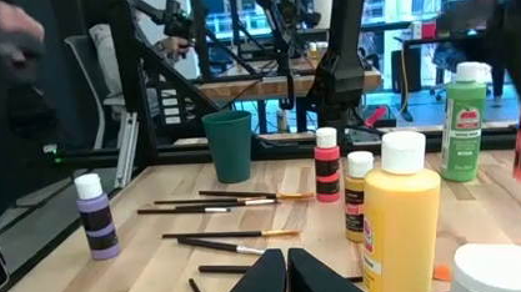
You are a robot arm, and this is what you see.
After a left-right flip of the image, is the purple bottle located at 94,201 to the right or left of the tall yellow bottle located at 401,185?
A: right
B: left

A

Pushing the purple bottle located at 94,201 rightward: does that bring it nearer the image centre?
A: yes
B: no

A

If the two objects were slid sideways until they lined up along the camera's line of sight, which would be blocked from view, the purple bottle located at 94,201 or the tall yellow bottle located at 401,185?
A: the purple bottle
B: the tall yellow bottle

A

